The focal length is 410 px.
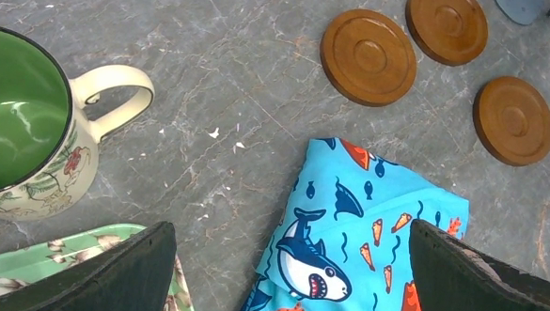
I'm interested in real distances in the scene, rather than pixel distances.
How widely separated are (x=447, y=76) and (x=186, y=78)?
295 millimetres

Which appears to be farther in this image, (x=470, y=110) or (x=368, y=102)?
(x=470, y=110)

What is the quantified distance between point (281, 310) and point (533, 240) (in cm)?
31.2

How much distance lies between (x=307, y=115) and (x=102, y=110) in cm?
18.6

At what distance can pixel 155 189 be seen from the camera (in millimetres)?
349

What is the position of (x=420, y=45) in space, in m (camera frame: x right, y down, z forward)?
(0.167, -0.126, 0.464)

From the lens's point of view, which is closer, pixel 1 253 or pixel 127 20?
pixel 1 253

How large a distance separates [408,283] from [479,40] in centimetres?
31.2

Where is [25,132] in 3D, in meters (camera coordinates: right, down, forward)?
(-0.197, -0.017, 0.331)

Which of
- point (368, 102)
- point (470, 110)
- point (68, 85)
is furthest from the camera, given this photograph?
point (470, 110)

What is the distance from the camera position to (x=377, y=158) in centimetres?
36.9

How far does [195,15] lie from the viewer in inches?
15.86

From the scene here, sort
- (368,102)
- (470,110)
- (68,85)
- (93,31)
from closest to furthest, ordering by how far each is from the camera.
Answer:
(68,85) → (93,31) → (368,102) → (470,110)

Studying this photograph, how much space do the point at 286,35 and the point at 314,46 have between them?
3.2 centimetres

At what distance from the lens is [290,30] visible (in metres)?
0.427

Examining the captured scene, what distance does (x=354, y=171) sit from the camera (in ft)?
1.161

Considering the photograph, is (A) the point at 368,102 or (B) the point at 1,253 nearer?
(B) the point at 1,253

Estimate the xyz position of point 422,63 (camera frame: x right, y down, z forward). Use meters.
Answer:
(0.169, -0.105, 0.462)

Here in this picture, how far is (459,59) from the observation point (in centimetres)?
46.5

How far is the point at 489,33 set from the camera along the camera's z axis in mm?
504

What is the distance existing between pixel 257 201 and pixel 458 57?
0.960 feet

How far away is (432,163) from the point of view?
429 mm

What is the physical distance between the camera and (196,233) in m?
0.347
